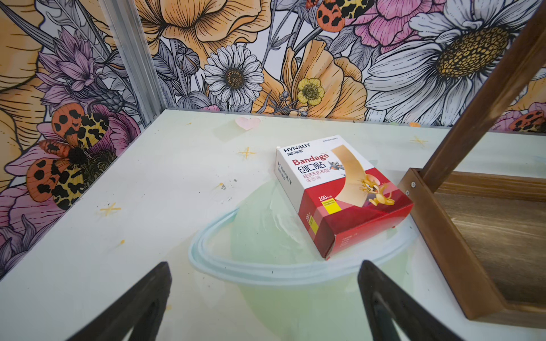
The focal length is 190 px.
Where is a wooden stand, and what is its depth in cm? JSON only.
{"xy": [478, 216], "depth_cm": 24.2}
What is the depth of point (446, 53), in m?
0.351
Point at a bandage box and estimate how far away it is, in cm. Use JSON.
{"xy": [347, 203], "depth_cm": 20.0}
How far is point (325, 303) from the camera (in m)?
0.174
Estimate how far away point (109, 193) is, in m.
0.258
